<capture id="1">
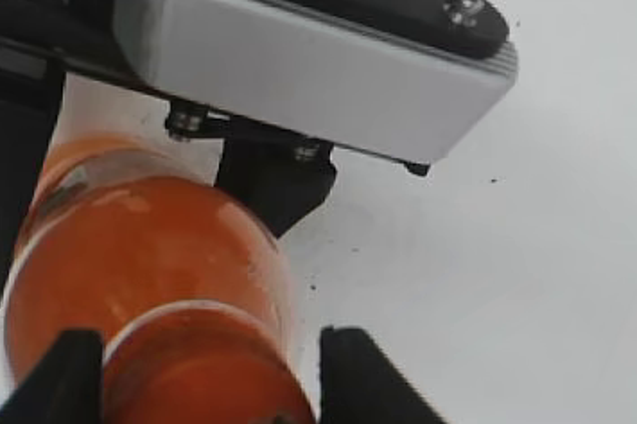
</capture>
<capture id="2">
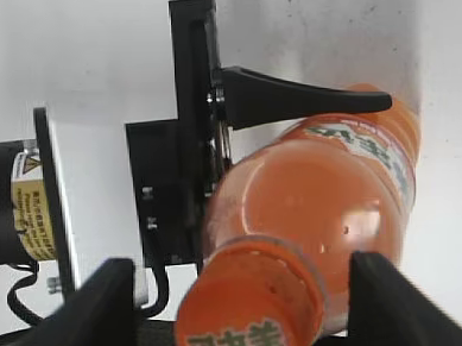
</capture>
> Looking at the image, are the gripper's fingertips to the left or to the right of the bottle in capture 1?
right
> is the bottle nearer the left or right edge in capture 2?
right
